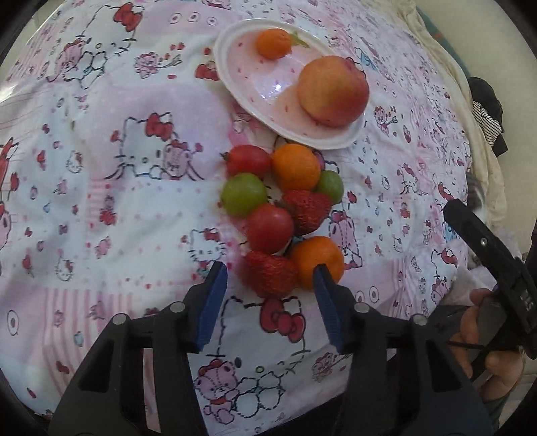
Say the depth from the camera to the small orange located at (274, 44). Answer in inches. I'd say 6.8 in.
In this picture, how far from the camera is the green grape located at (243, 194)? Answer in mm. I'd estimate 141 mm.
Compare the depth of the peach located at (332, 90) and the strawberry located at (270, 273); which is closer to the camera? the strawberry
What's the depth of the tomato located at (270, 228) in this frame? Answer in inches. 5.1 in or so.
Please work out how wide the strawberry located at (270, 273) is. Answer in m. It's about 0.040 m across.
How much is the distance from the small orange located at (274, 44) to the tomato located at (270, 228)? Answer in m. The distance is about 0.206 m.
